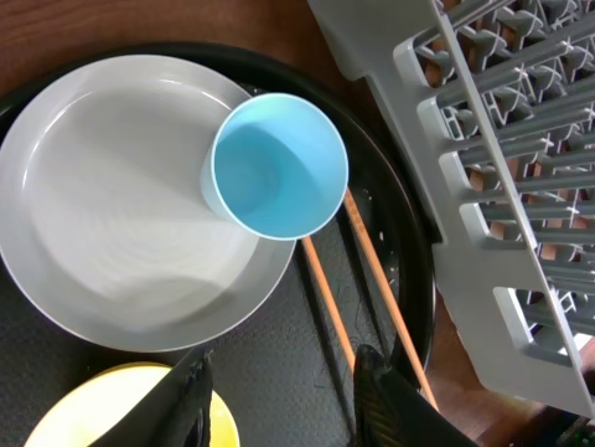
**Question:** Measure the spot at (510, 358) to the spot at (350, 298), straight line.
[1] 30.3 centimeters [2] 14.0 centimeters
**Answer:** [2] 14.0 centimeters

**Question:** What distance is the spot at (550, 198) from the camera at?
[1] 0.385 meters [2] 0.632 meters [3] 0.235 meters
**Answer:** [1] 0.385 meters

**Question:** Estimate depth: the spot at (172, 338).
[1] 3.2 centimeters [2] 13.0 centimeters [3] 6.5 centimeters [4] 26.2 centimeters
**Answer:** [4] 26.2 centimeters

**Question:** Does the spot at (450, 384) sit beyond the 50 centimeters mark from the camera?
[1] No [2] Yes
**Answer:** [1] No

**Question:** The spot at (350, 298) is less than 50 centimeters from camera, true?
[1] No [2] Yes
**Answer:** [2] Yes

